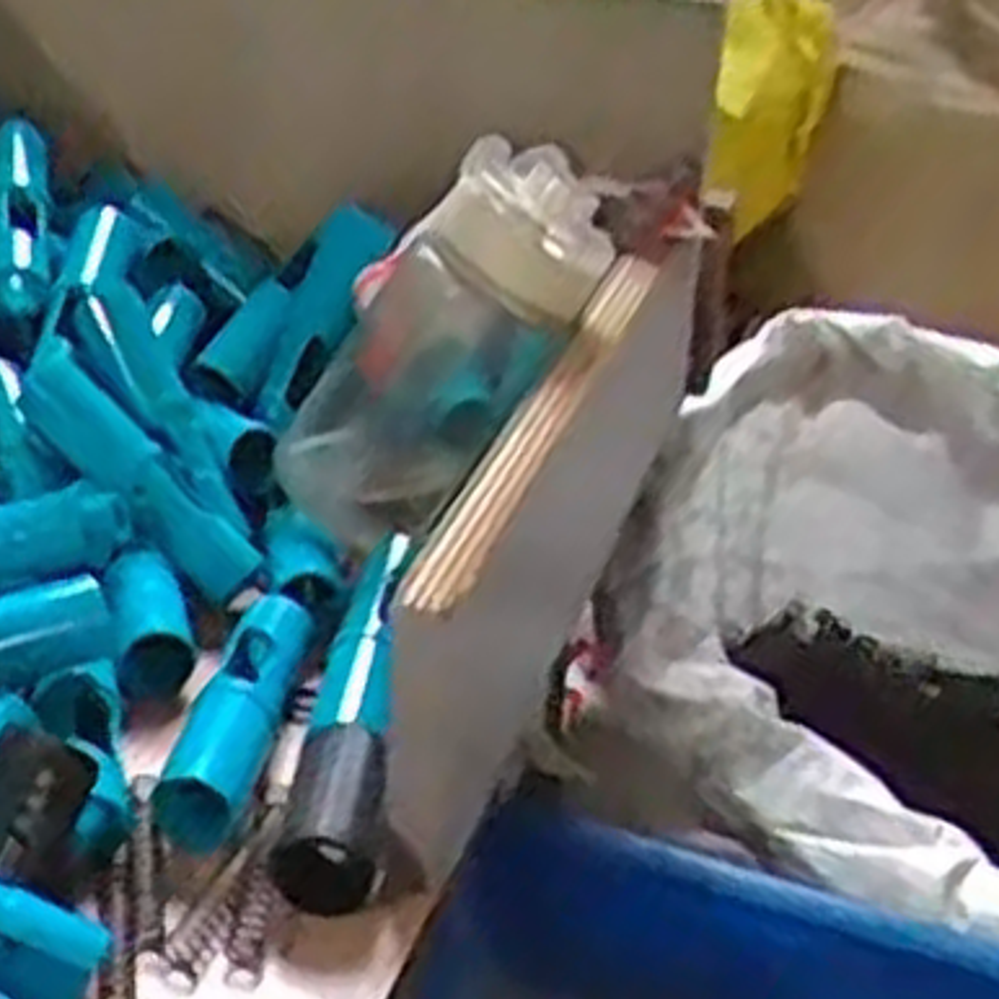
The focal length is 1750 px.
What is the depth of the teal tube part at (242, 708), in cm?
62.1
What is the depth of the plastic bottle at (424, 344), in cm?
70.0
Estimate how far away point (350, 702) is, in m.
0.603
